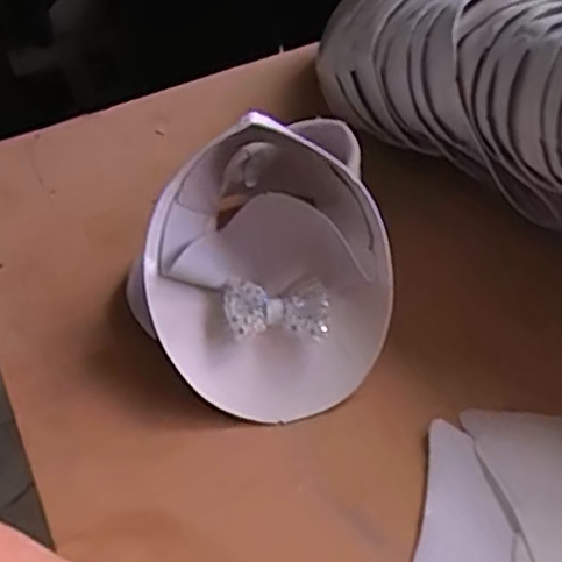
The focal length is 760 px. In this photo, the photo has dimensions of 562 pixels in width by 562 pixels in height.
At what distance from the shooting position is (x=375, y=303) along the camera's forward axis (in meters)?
0.405

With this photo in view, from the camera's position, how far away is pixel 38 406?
408 mm

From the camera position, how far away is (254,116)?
1.363ft

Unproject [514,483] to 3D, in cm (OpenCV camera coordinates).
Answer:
(10.6, 9.2, 35.2)

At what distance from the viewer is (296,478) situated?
36.4 centimetres

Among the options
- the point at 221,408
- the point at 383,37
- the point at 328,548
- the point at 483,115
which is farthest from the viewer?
the point at 383,37

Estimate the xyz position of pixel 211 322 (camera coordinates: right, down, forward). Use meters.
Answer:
(-0.037, 0.022, 0.407)

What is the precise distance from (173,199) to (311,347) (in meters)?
0.111

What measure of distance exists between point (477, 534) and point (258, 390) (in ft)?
0.407

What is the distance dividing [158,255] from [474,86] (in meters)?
0.212

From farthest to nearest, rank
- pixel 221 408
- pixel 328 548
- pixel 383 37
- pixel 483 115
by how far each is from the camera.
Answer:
1. pixel 383 37
2. pixel 483 115
3. pixel 221 408
4. pixel 328 548

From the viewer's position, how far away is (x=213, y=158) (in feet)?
1.430

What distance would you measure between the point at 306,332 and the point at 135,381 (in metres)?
0.096

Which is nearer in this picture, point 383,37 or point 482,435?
point 482,435

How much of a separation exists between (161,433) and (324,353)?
0.093 meters

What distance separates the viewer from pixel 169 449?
1.254ft

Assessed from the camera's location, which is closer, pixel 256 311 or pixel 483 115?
pixel 256 311

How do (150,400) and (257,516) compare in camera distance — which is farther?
(150,400)

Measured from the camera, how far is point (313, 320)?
1.319ft

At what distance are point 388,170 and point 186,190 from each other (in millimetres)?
214

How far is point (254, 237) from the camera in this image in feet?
1.416

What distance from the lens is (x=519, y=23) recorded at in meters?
0.433

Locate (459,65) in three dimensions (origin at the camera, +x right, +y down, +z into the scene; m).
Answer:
(0.107, -0.130, 0.461)
